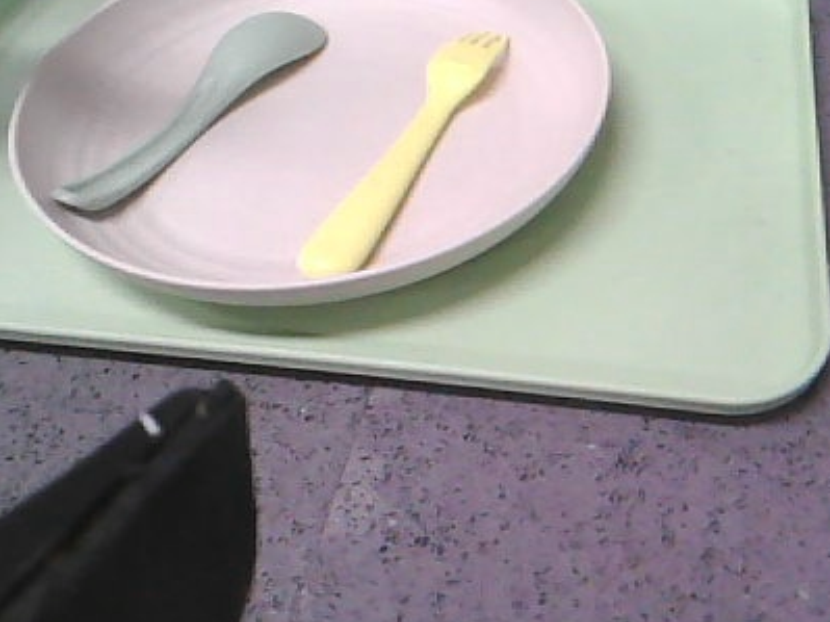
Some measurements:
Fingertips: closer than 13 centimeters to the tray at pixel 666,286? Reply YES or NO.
NO
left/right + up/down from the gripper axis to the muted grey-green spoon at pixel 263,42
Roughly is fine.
Left by 13 centimeters and down by 3 centimeters
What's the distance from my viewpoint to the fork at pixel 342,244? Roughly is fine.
36 centimeters
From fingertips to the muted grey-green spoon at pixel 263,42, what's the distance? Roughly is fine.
36 centimeters
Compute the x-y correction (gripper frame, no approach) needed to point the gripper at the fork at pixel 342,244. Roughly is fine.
Left by 8 centimeters and down by 8 centimeters
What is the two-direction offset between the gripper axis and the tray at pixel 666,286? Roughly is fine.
Right by 3 centimeters and down by 9 centimeters
